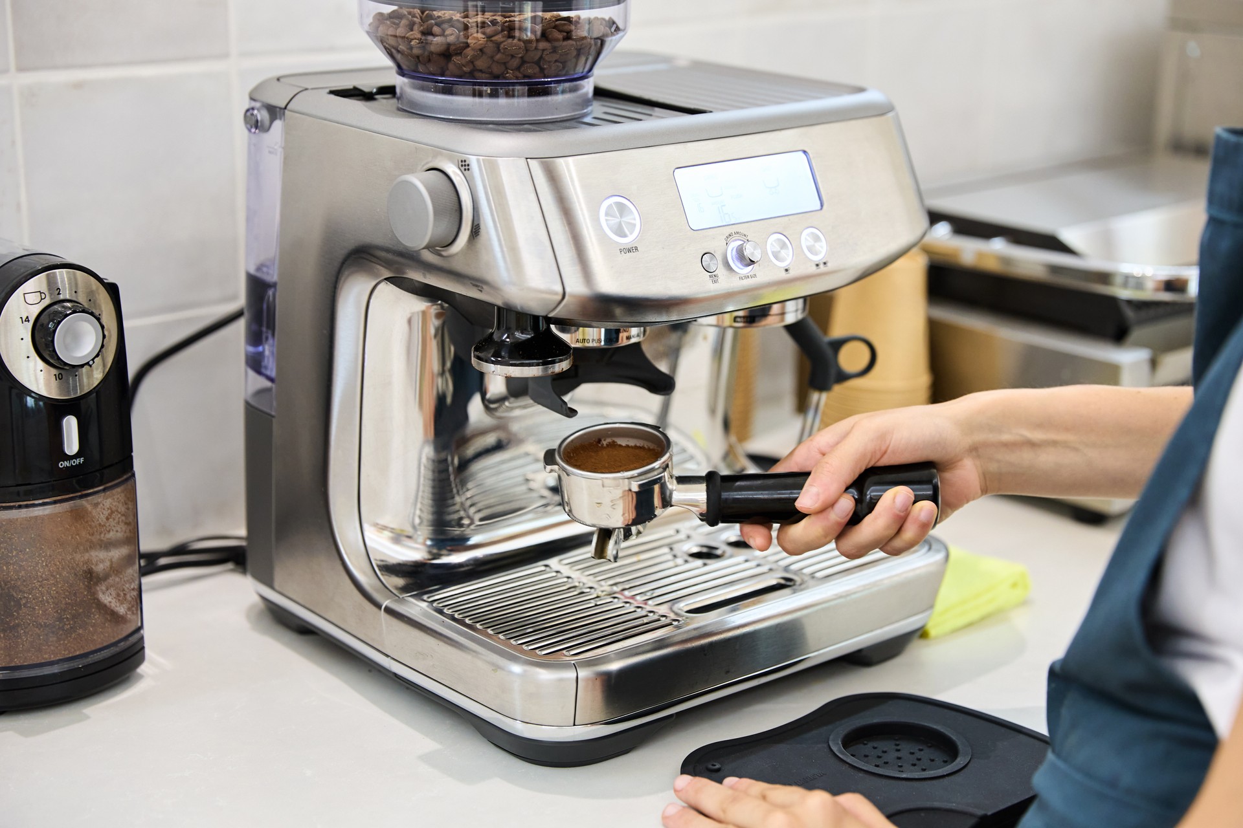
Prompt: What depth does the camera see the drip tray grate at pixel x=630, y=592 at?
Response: 119.4 centimeters.

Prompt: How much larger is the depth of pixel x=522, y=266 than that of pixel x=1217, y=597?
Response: 15.9 centimeters.

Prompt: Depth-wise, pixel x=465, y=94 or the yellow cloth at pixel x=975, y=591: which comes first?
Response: Pixel x=465, y=94.

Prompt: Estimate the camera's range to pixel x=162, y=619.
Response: 128.8 centimeters.

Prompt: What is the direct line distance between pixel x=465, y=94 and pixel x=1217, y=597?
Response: 46.5 centimeters.

